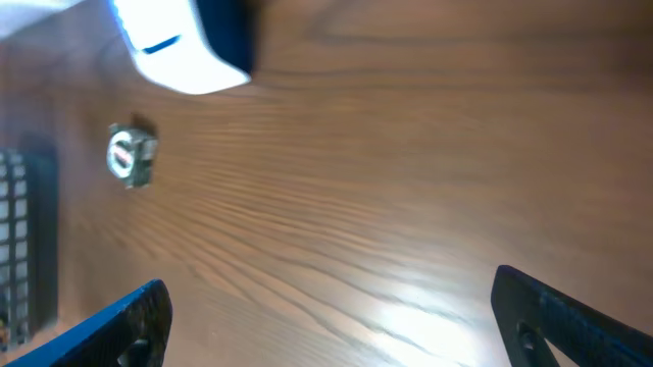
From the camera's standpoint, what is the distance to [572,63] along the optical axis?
0.563 feet

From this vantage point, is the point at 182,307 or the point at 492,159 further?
the point at 182,307

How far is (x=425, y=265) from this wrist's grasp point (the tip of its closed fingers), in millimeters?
146

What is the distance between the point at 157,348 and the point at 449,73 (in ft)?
0.67

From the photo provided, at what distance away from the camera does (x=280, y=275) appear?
0.975 feet

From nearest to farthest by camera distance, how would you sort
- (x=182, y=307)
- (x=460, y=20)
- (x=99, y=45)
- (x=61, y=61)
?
(x=460, y=20)
(x=182, y=307)
(x=99, y=45)
(x=61, y=61)

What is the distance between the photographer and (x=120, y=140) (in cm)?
40.1

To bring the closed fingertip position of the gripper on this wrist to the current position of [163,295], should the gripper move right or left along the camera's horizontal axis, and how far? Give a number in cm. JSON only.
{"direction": "left", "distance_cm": 4.5}

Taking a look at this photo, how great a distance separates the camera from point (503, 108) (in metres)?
0.19

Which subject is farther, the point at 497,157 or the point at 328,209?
the point at 328,209

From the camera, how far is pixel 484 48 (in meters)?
0.20

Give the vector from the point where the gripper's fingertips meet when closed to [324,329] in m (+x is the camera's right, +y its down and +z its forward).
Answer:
(0.001, 0.087, 0.177)

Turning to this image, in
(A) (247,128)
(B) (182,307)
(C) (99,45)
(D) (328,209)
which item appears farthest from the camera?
(C) (99,45)

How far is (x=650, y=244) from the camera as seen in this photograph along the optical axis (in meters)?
0.16

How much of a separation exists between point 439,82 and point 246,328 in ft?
0.93

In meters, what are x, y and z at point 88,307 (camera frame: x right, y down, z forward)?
(-0.390, 0.209, 0.543)

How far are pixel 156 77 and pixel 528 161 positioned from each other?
302 millimetres

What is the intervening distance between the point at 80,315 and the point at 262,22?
0.59 metres

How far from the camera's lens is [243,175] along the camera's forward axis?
31.7 cm

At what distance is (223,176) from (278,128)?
0.281ft

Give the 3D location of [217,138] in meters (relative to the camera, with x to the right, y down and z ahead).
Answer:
(-0.107, -0.044, 0.336)

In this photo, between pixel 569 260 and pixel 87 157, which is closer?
pixel 569 260

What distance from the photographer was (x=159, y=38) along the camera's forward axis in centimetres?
26.4

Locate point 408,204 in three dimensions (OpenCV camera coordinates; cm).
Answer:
(5.8, 1.5, 22.6)

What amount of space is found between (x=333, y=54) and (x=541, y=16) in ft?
0.44

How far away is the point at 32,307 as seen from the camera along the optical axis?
1.876 feet

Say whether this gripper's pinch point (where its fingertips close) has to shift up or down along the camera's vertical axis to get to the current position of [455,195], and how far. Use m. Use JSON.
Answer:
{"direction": "up", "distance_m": 0.026}
